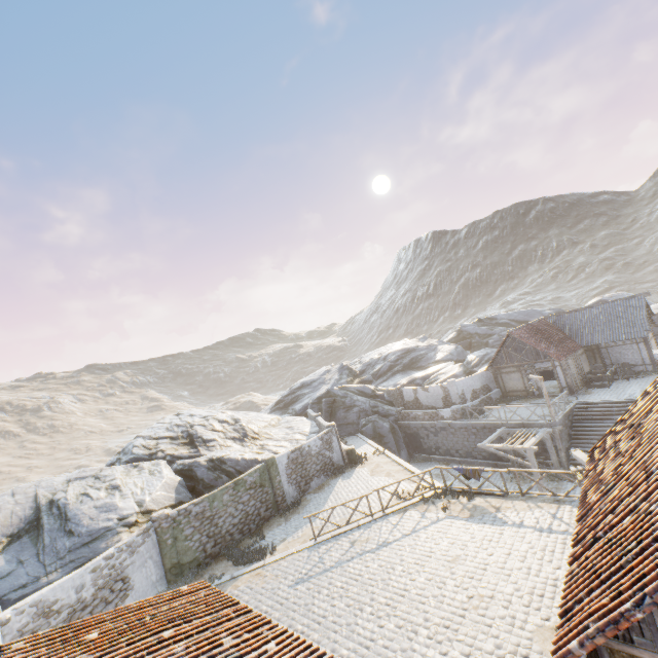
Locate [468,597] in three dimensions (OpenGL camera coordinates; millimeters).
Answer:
(4215, -8134, -9953)

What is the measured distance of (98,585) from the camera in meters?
12.7

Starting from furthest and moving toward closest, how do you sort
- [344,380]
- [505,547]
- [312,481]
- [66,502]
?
[344,380]
[312,481]
[66,502]
[505,547]

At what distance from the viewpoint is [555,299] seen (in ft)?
237

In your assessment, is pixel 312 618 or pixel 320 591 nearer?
pixel 312 618

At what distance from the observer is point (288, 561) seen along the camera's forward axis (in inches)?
566

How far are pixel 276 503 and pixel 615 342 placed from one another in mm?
29317

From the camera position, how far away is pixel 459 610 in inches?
379

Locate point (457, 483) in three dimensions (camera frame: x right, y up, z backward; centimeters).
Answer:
(928, -1122, -2386)

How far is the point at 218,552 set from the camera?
16.5 metres

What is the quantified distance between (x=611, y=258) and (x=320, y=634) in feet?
323

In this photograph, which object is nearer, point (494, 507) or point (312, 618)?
point (312, 618)

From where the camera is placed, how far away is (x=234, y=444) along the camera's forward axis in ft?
85.0

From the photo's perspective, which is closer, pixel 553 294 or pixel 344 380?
pixel 344 380

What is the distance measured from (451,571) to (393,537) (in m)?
3.22

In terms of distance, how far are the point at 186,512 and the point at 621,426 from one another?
1767cm

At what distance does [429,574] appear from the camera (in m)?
11.4

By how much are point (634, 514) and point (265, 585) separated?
1304 cm

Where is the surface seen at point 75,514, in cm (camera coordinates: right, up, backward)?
(-1174, -859, -1523)

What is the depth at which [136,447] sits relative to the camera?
78.4 feet

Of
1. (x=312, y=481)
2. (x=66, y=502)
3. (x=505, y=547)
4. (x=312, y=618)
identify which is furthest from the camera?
(x=312, y=481)

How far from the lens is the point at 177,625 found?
6961 millimetres

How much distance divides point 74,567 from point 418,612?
1342 cm
